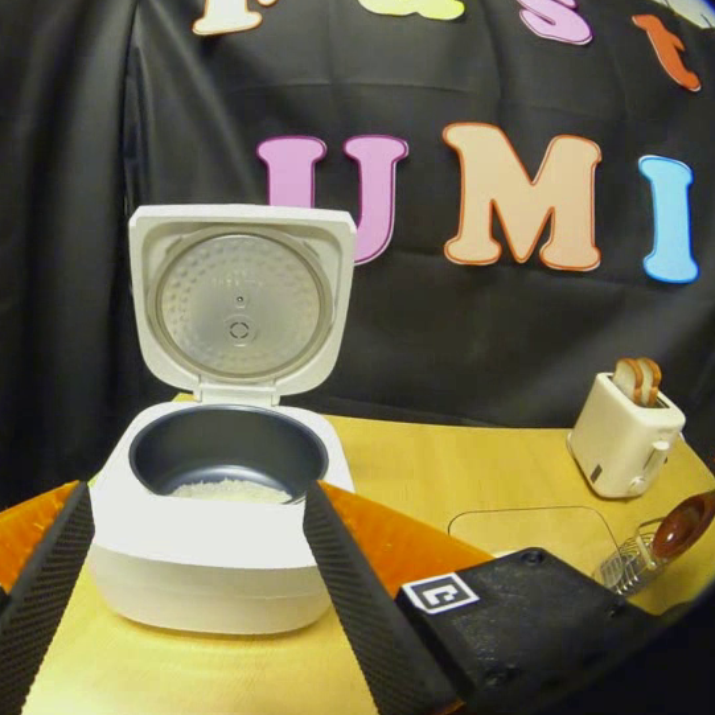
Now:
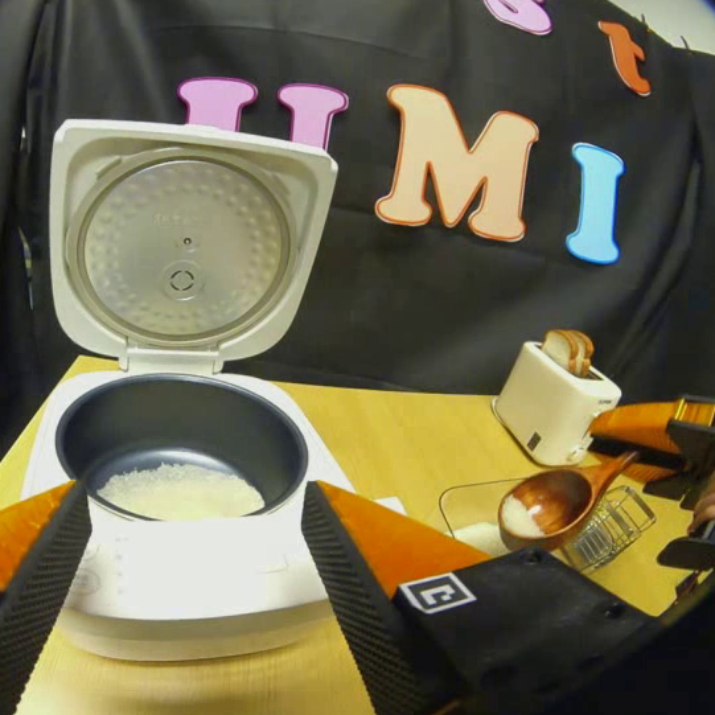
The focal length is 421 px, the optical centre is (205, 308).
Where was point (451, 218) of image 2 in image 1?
[521, 253]
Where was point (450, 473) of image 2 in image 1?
[502, 502]
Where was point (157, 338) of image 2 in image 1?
[225, 376]
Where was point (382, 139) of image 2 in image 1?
[444, 181]
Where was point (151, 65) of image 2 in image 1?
[230, 128]
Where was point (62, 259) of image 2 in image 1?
[145, 316]
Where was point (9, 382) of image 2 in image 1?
[117, 411]
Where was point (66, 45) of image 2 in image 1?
[150, 116]
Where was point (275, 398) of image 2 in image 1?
[315, 425]
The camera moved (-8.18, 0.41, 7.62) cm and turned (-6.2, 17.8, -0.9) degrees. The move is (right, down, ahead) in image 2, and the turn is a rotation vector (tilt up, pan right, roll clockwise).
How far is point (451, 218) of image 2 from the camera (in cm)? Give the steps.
In image 1: (521, 253)
Lens distortion: too large to triangulate
Depth ~ 64.3 cm
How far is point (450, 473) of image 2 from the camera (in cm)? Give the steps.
In image 1: (502, 502)
Lens distortion: too large to triangulate
Depth ~ 46.7 cm
